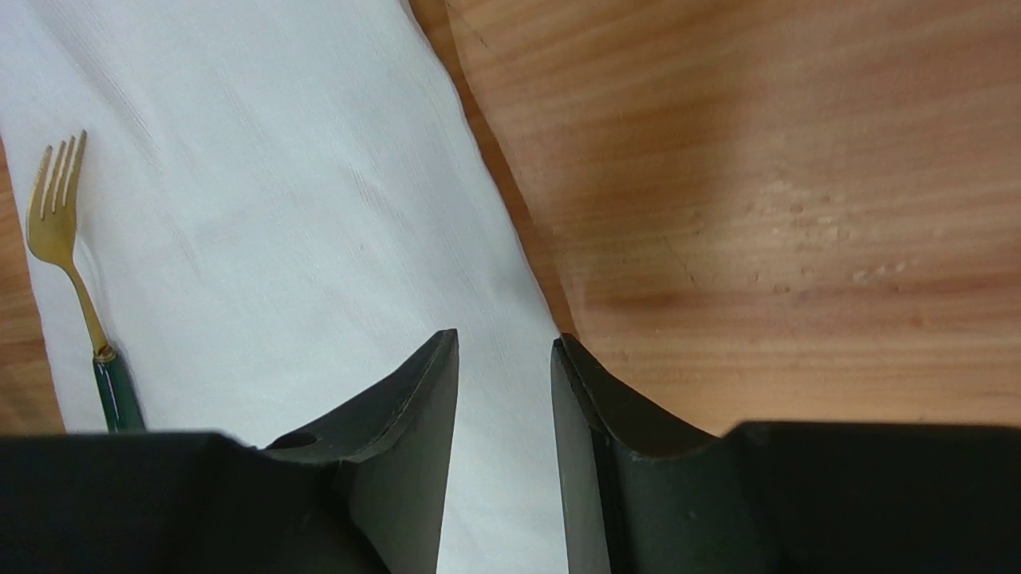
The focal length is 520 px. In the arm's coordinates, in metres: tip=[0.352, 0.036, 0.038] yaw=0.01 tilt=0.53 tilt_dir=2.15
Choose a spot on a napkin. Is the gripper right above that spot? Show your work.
Napkin: at (276, 215)
Where the gripper would land: (523, 309)
Gap right in the picture ~ -0.092 m
Gap up in the picture ~ 0.025 m
Picture right, in the arm's axes = (cos(yaw), sin(yaw)) = (cos(0.01), sin(0.01)) = (1.000, 0.010)
Picture up, in the arm's axes = (-sin(yaw), cos(yaw)) = (-0.010, 1.000)
Move = gap right * picture right + gap up * picture up = -0.092 * (1.000, 0.010) + 0.025 * (-0.010, 1.000) = (-0.092, 0.024) m
Goal = tip + move = (0.352, 0.036) + (-0.092, 0.024) = (0.260, 0.060) m
Distance to move = sqrt((-0.092)**2 + 0.024**2) = 0.095 m
Lined up (within 0.02 m)? 0.095 >= 0.02, so no
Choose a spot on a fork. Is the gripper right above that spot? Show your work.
Fork: at (53, 236)
Where the gripper would land: (523, 309)
Gap right in the picture ~ -0.212 m
Gap up in the picture ~ 0.006 m
Picture right, in the arm's axes = (cos(yaw), sin(yaw)) = (cos(0.01), sin(0.01)) = (1.000, 0.010)
Picture up, in the arm's axes = (-sin(yaw), cos(yaw)) = (-0.010, 1.000)
Move = gap right * picture right + gap up * picture up = -0.212 * (1.000, 0.010) + 0.006 * (-0.010, 1.000) = (-0.212, 0.004) m
Goal = tip + move = (0.352, 0.036) + (-0.212, 0.004) = (0.140, 0.040) m
Distance to move = sqrt((-0.212)**2 + 0.004**2) = 0.212 m
Lined up (within 0.02 m)? 0.212 >= 0.02, so no
